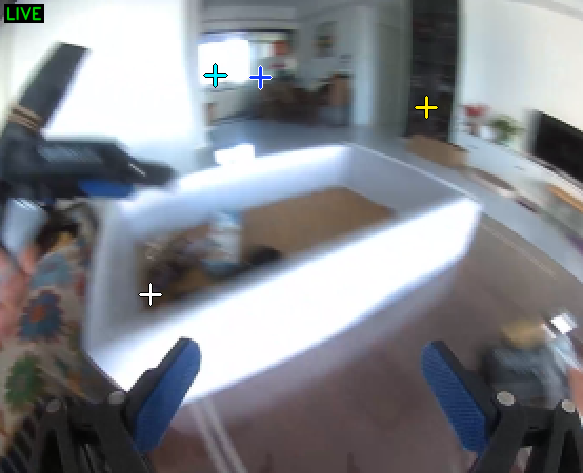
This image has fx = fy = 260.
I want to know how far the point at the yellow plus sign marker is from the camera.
8.9 ft
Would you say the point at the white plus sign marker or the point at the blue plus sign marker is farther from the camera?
the point at the blue plus sign marker
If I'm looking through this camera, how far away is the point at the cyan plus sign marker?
11.8 ft
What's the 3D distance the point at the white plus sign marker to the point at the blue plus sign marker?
15.4 ft
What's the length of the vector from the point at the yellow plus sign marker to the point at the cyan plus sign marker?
10.4 ft
